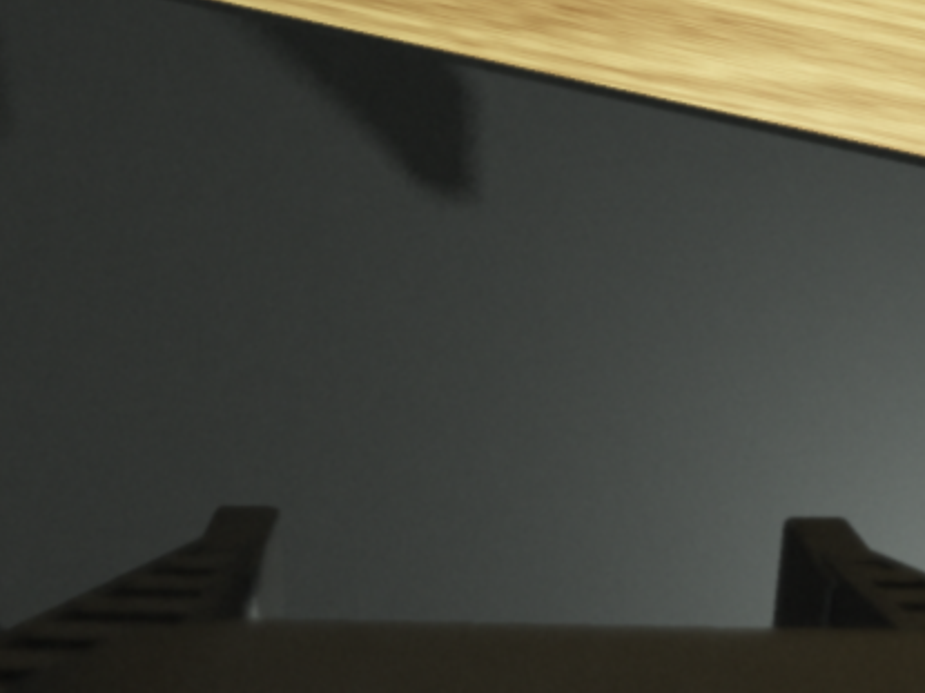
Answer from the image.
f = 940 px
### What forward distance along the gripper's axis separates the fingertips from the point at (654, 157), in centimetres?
5.3 cm

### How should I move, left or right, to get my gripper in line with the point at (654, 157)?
Right

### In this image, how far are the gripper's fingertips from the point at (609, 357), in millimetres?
56 mm

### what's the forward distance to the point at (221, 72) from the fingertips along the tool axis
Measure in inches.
2.5 in

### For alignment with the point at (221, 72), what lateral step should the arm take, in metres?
0.051 m left

